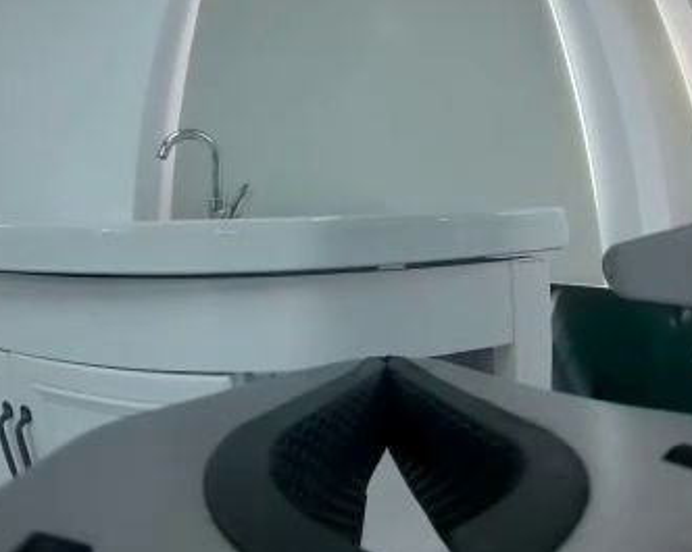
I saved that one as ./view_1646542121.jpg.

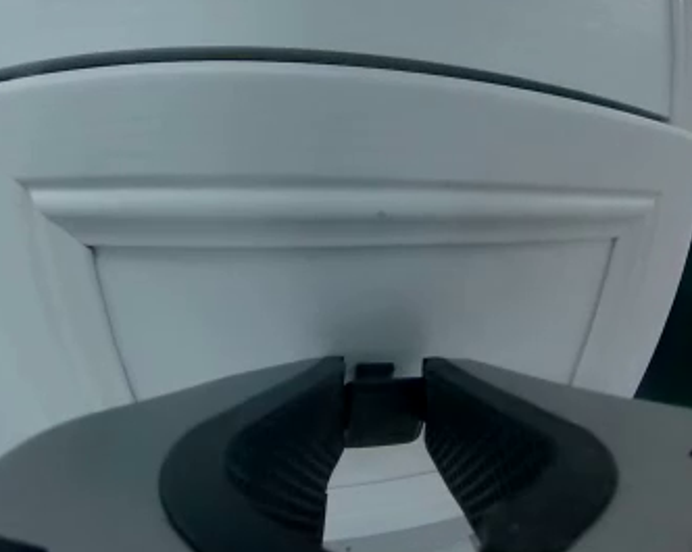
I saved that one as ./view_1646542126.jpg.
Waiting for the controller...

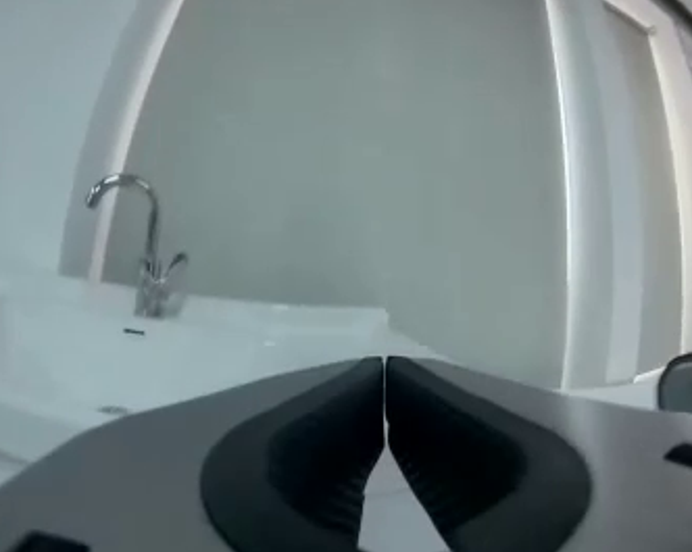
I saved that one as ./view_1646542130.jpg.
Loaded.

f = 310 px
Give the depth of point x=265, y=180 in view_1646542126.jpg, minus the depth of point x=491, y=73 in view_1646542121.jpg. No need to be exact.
-83 cm
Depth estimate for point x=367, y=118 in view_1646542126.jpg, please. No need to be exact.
8 cm
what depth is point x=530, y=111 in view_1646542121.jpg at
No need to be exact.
93 cm
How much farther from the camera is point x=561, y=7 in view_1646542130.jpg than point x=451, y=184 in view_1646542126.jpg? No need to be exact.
81 cm
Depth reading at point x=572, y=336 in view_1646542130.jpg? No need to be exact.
102 cm
